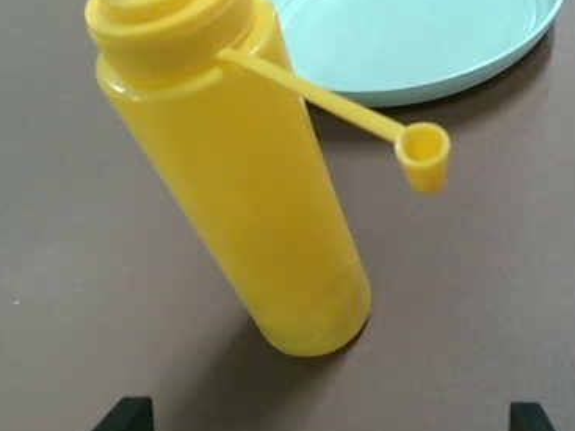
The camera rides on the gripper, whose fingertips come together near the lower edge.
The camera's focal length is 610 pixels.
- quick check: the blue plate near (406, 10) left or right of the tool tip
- Right
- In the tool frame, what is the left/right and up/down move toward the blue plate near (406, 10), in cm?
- Right: 3.2cm and up: 14.9cm
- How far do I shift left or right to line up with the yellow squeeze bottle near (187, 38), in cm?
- Left: 3.1cm
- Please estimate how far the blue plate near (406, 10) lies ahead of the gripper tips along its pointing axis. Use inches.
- 9.4in
